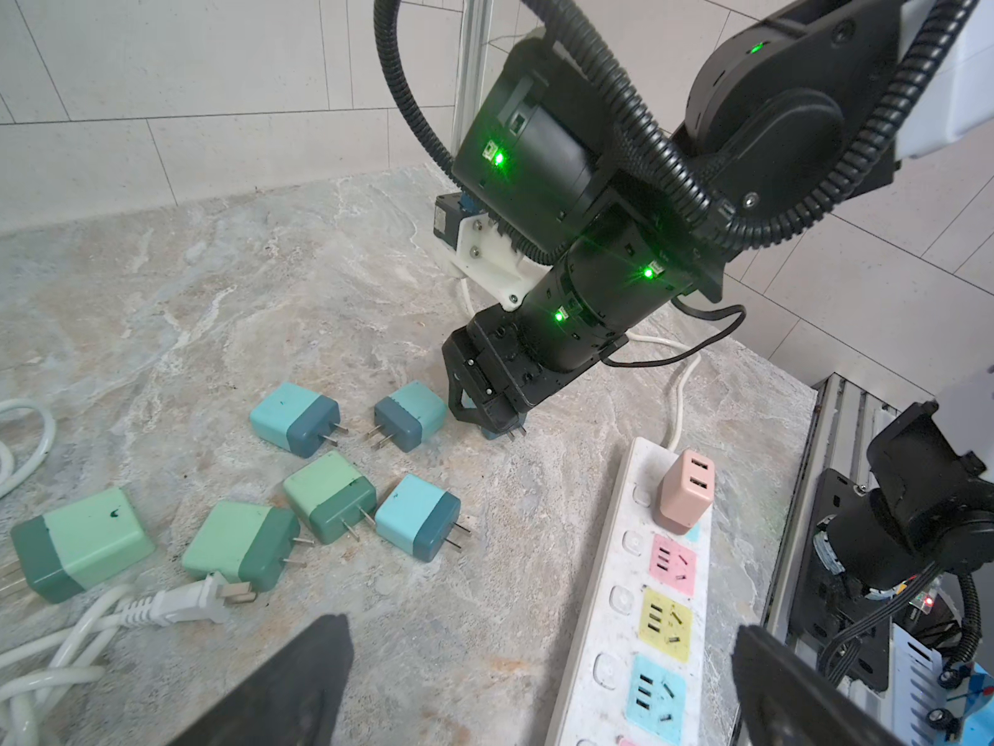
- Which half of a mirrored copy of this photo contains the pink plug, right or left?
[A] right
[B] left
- B
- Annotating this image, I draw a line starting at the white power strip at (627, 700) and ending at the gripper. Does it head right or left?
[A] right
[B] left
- B
